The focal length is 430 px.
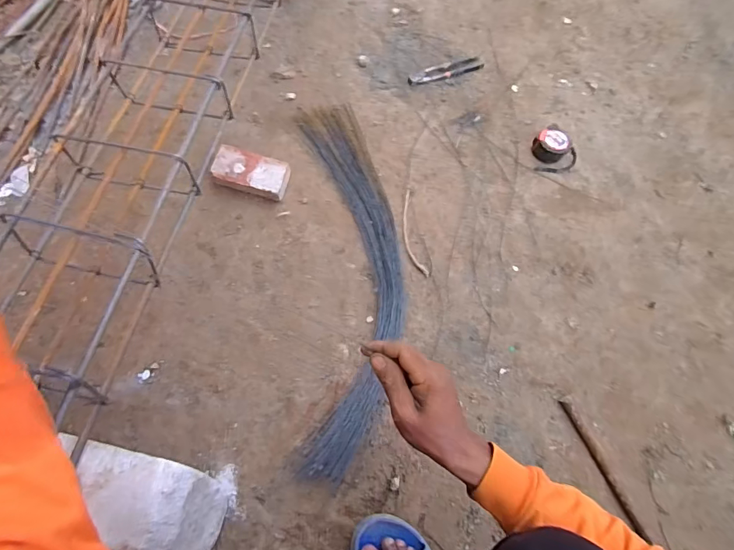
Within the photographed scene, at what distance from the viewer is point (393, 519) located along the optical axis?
63.9 centimetres

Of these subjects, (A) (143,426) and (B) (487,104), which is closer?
(A) (143,426)

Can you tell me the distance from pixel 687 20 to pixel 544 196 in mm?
843

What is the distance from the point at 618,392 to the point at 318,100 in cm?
89.4

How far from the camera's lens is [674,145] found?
1.125 m

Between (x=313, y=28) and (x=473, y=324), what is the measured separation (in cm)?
90.8

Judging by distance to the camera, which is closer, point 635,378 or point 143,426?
point 143,426

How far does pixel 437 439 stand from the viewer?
0.403 meters

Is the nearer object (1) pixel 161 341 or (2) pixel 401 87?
(1) pixel 161 341

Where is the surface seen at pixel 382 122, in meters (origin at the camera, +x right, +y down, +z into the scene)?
(0.034, -0.368, 1.044)

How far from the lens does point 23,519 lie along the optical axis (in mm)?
249

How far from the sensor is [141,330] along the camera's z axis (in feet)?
2.379

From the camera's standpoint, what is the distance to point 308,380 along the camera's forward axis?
0.748 metres

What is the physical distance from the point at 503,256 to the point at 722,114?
2.422 feet

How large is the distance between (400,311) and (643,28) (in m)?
1.162

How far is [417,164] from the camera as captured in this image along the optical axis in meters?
1.006

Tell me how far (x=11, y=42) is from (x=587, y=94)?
58.50 inches

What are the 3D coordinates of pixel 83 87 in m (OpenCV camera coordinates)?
(-0.684, -0.452, 0.978)

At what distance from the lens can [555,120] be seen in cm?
110.7

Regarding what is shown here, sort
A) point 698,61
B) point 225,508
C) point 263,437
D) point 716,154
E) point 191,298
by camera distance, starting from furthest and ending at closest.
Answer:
1. point 698,61
2. point 716,154
3. point 191,298
4. point 263,437
5. point 225,508

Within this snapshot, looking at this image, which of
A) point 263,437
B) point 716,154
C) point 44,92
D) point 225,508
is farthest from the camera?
point 716,154

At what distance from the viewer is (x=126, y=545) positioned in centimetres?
42.5

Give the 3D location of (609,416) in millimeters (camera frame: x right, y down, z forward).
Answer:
(415, 245, 784)
